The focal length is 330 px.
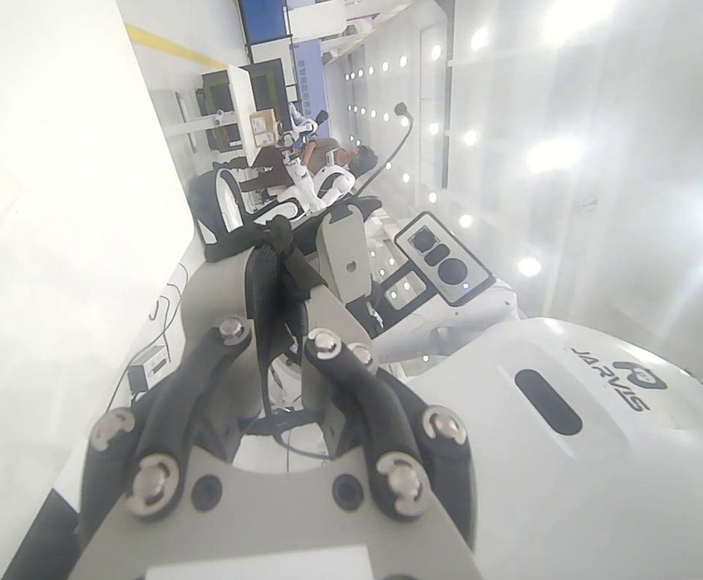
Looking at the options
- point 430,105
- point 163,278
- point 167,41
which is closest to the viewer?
point 163,278

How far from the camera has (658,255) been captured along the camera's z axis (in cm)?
385.6

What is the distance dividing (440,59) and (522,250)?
11.716 feet

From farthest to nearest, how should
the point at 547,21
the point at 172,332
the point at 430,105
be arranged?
the point at 430,105 > the point at 547,21 > the point at 172,332

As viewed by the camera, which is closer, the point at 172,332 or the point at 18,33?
the point at 18,33

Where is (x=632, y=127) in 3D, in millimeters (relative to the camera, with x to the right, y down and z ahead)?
(2713, -1655, 3771)

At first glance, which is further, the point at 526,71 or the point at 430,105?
the point at 430,105

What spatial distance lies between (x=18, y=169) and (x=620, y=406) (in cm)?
59.5

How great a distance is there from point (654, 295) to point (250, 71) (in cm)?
447.0

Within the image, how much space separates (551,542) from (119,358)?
47.8cm

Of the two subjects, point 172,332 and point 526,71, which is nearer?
point 172,332

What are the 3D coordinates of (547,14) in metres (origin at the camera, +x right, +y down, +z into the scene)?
(2.263, -3.315, 4.168)

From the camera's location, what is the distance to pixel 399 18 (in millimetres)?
6288

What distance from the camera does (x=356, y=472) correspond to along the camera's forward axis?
0.069 m

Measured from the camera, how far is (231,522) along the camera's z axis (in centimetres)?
5.8

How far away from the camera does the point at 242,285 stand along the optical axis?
112 millimetres

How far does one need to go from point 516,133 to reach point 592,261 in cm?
190.7

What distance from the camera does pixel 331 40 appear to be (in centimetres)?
619.2

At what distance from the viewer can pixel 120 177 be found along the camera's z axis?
446 mm

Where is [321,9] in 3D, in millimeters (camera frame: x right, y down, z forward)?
(-573, -5233, 5636)

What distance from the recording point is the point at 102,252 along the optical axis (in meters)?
0.386

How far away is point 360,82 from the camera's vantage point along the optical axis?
275.29 inches

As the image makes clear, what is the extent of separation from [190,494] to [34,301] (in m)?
0.359
